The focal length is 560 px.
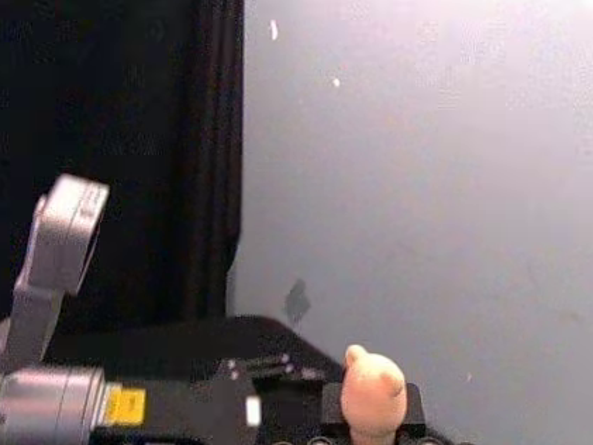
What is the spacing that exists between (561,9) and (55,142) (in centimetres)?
73.6

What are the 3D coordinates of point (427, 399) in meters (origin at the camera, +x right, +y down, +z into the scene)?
(0.147, 0.198, 0.611)

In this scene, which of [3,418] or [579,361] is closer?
[3,418]

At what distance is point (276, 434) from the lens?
0.579 m

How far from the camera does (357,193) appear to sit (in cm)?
70.9

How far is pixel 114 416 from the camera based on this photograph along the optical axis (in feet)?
1.100

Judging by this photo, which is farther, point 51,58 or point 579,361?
point 51,58

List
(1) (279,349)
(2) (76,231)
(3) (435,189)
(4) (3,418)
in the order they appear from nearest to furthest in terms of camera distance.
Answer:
(2) (76,231), (4) (3,418), (3) (435,189), (1) (279,349)

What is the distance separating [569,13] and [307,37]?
414 mm

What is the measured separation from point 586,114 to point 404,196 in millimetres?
232

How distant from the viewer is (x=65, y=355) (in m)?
0.725

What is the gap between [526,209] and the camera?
49.6cm

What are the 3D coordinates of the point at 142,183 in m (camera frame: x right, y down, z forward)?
(-0.255, -0.065, 0.956)

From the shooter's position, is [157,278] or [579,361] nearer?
[579,361]

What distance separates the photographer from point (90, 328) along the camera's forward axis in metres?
0.963

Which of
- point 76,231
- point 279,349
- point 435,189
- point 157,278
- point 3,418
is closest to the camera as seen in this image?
point 76,231

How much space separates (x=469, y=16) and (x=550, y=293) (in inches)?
11.24

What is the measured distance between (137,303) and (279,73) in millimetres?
465

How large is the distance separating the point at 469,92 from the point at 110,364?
53.4 centimetres

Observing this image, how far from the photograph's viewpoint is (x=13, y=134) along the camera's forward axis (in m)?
0.857

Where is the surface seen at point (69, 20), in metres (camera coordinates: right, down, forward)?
(-0.339, -0.305, 0.862)

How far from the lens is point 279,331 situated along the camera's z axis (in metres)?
0.840

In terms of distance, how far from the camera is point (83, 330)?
95.8 centimetres
